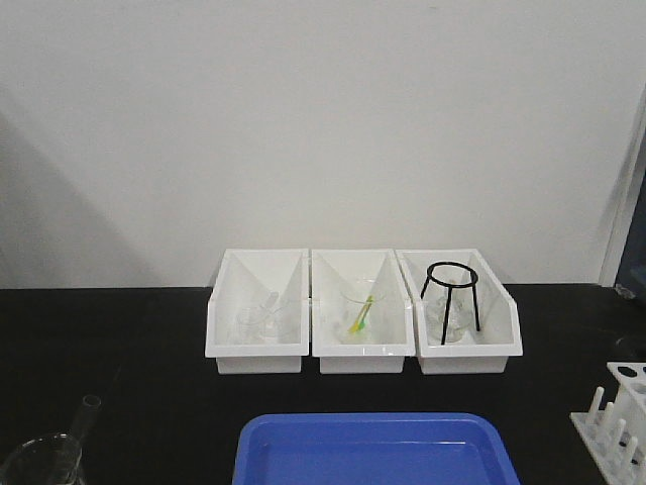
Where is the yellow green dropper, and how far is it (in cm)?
(358, 325), 86.0 cm
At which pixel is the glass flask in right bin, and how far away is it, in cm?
(460, 330), 86.5 cm
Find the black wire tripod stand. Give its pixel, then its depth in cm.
(430, 279), 92.7 cm
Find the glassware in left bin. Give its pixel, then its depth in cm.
(262, 324), 88.0 cm
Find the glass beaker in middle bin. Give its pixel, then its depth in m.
(358, 302), 0.941 m
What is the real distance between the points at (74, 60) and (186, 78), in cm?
18.6
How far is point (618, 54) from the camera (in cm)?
84.6
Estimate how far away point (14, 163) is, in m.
0.90
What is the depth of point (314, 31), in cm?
83.1
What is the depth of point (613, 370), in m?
0.65
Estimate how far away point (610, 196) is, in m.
0.96
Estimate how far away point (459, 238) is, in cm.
98.7
